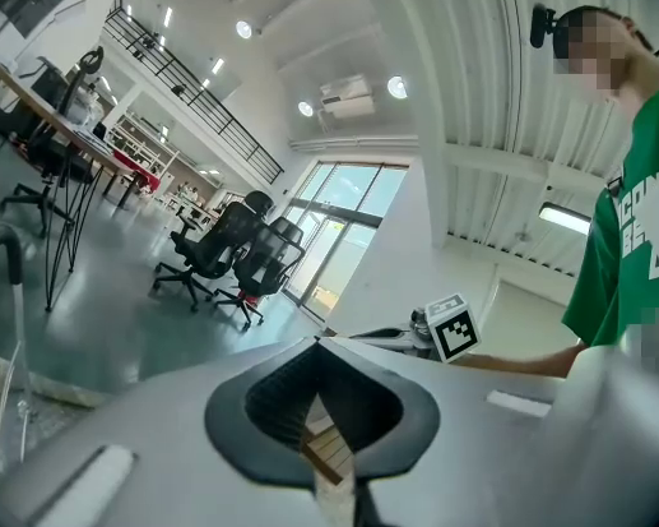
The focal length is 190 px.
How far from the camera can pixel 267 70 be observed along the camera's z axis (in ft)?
14.216

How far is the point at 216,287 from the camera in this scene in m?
2.126

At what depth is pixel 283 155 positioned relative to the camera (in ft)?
21.338

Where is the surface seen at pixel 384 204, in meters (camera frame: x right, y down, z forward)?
(1.344, -1.408, 4.467)

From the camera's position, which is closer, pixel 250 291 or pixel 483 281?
pixel 250 291

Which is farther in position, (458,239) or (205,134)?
(205,134)

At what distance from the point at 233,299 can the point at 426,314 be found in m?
2.069

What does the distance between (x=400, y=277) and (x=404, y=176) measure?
240.8cm

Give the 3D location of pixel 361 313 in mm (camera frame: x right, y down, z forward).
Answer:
(589, 921, 3520)

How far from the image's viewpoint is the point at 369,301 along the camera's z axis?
3530mm

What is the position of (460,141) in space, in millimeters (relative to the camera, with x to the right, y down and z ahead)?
(1301, -1153, 1464)

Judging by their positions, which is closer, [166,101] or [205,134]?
[166,101]

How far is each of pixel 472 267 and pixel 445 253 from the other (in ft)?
1.682

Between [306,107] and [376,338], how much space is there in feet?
21.138

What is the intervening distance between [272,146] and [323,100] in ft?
9.290

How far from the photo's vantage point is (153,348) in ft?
2.541

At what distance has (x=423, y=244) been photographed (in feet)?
11.102

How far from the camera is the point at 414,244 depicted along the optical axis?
11.403 feet

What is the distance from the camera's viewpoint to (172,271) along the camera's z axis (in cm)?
154.9

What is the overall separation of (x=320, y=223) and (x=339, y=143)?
265.3cm

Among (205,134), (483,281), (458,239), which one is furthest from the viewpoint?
(205,134)

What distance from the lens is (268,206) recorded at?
162.8cm

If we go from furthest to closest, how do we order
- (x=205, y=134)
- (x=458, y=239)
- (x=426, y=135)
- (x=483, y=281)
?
(x=205, y=134), (x=458, y=239), (x=483, y=281), (x=426, y=135)
